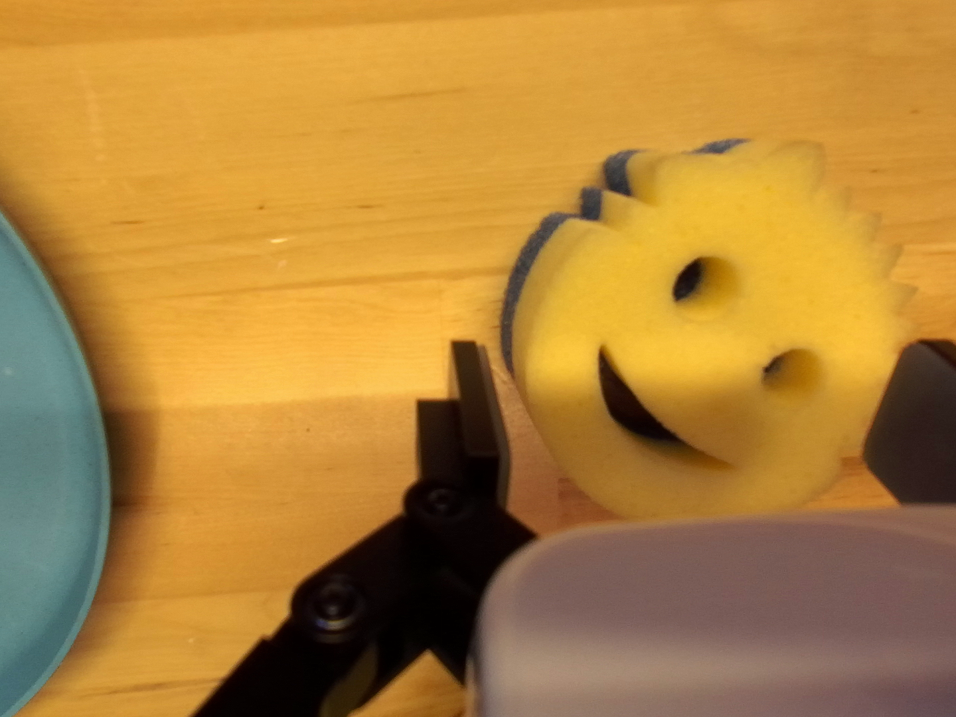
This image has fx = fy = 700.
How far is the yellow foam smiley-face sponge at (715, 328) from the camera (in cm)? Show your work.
Real size ~ 9.9 cm
Edges: (504, 341), (904, 317)
Size in the image = sqrt((904 - 504)**2 + (341 - 317)**2) = 401 px
Depth = focal length * real size / size in the image = 700 * 9.9 / 401 = 17.3 cm
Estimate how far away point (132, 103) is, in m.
0.194
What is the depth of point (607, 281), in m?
0.174
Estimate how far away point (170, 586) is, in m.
0.243
